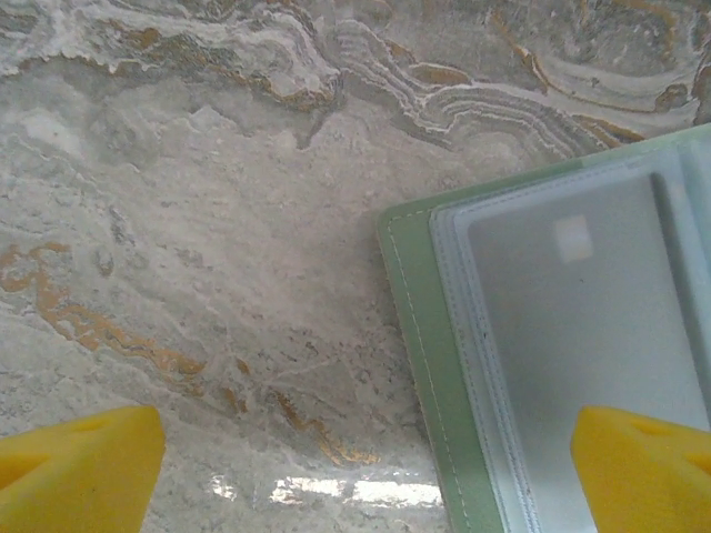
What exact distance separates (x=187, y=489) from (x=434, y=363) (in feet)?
0.253

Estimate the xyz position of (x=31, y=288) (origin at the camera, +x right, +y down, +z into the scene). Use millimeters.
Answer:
(-90, 6, 118)

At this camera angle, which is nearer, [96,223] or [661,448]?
[661,448]

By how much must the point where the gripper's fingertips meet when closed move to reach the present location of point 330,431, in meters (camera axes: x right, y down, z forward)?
(-0.010, 0.010, 0.027)

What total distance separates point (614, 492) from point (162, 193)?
124mm

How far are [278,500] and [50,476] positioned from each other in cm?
7.1

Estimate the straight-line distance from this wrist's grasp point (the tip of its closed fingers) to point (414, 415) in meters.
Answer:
0.031

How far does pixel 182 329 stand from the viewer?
11.9cm

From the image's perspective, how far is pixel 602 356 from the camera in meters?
0.118

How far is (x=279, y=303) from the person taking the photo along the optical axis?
0.120 m

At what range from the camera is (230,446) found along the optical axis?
0.120 meters

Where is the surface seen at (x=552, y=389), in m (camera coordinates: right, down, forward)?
(0.052, 0.033, 0.119)

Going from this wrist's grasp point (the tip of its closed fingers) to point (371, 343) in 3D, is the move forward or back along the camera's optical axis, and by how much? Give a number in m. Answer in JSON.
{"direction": "forward", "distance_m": 0.027}

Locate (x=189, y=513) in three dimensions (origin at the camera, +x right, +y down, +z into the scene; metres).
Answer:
(-0.048, 0.069, 0.120)

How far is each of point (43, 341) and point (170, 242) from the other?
4.4cm

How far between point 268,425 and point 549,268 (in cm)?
8.8

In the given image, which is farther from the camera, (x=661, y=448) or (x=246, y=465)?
(x=246, y=465)

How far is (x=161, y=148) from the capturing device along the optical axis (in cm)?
11.8

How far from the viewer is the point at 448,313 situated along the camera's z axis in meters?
0.118

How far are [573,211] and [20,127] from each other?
152 millimetres

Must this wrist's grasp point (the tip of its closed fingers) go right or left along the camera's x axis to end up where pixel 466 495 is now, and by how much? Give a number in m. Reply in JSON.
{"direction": "right", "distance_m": 0.028}

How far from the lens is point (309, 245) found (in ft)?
0.392

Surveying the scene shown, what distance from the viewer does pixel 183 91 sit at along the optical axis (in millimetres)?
118

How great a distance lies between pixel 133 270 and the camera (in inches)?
4.68
